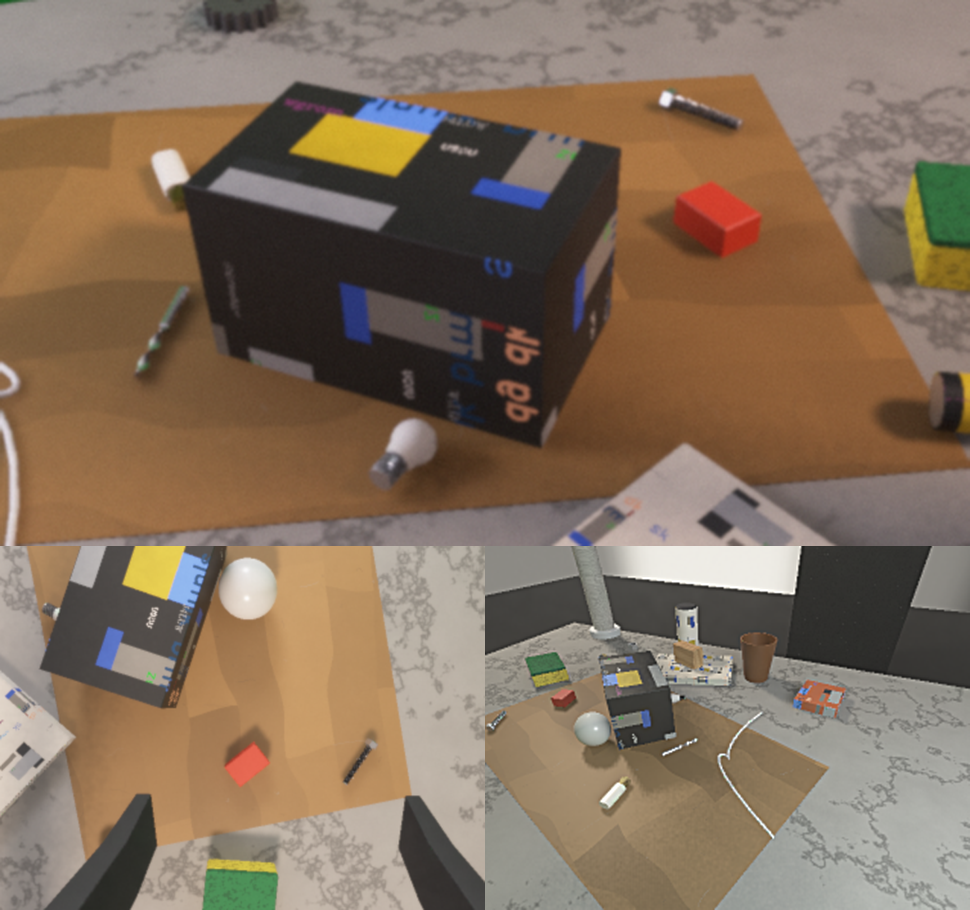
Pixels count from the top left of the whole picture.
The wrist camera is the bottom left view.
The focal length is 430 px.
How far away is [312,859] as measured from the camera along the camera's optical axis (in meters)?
0.462

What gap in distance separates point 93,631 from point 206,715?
5.72 inches

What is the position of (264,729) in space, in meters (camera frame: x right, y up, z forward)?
(0.023, -0.001, 0.452)

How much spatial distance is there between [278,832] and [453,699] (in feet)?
0.780

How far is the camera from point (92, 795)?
1.476 ft

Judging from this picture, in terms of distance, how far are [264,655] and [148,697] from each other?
0.485ft

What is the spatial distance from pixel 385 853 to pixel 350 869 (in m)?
0.042

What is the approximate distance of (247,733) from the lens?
45.2cm

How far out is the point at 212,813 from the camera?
1.492 feet

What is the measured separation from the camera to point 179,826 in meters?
0.454

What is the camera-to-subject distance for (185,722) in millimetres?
449

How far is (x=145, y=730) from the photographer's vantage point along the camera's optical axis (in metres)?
0.448

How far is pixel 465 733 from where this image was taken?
1.510ft

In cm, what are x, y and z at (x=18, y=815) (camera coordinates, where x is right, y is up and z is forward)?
(-22.1, -8.6, 45.0)
